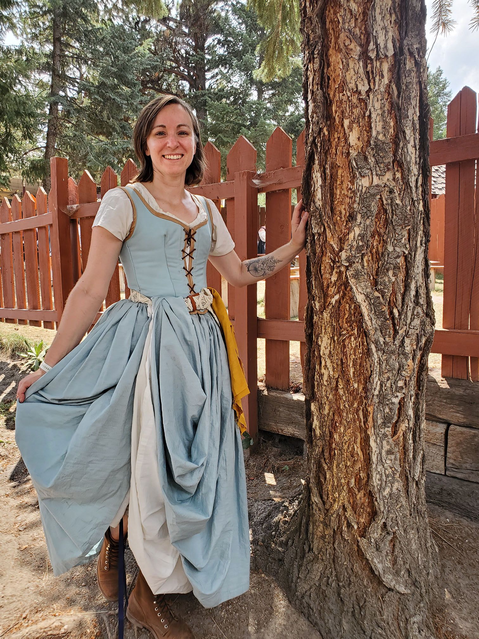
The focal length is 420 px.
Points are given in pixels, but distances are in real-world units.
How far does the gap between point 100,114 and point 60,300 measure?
961cm

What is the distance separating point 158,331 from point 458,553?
149cm

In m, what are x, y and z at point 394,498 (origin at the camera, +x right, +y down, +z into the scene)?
(0.54, 0.62, 1.45)

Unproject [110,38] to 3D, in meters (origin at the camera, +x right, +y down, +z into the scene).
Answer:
(-3.44, -7.50, 11.08)

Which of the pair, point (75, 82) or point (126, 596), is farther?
point (75, 82)

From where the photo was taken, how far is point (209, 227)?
1.71m

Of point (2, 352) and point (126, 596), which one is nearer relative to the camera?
point (126, 596)

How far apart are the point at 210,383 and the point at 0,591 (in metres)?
1.28

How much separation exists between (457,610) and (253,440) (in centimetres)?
150

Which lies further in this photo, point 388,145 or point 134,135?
point 134,135

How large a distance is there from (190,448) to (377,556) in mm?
748

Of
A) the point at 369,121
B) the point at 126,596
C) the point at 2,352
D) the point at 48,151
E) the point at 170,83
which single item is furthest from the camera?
the point at 170,83

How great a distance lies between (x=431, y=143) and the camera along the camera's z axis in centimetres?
207

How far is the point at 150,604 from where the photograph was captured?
1.48 meters

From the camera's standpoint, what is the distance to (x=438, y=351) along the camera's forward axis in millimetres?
2158

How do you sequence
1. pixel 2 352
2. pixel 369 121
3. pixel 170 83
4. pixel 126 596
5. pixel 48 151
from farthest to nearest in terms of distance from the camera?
pixel 170 83
pixel 48 151
pixel 2 352
pixel 126 596
pixel 369 121

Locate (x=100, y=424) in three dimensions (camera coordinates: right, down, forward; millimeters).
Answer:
(-463, 352, 1387)

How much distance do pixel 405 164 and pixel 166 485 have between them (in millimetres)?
1285

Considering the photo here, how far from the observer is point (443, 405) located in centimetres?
213

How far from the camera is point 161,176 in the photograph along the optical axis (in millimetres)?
1622

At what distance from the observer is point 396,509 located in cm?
145

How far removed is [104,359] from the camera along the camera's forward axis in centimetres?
147

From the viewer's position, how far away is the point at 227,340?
168 cm
